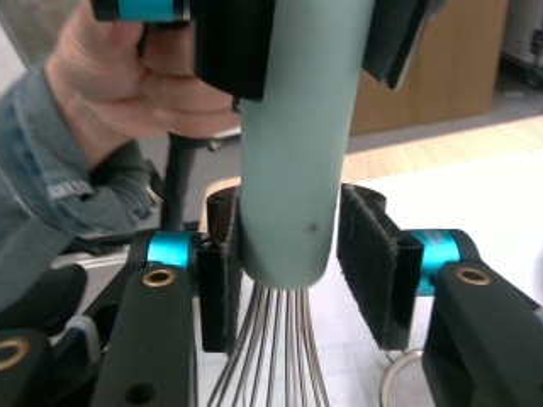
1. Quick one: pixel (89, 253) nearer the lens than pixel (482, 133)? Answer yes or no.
No
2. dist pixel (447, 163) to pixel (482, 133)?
Approximately 0.09 metres
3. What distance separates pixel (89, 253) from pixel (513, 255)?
Approximately 1.54 metres
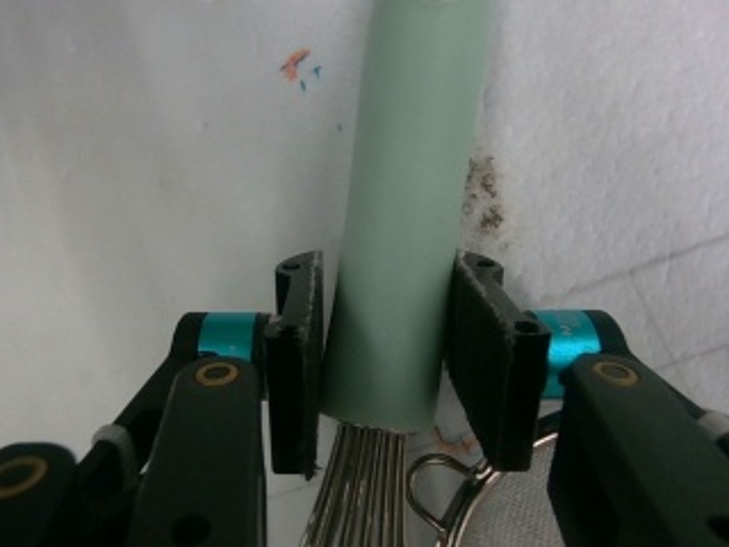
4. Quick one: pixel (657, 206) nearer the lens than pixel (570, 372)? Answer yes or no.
No
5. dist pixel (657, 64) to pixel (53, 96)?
Approximately 0.16 metres
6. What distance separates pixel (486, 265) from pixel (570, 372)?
Approximately 0.03 metres
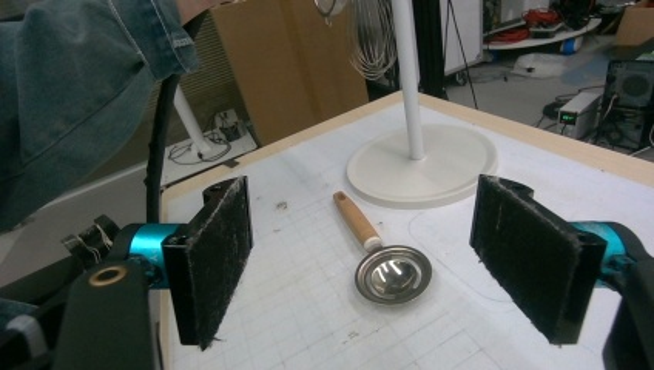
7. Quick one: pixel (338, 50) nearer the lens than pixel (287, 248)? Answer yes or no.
No
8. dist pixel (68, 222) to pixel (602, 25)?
Approximately 4.10 metres
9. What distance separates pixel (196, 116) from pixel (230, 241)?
Approximately 2.77 metres
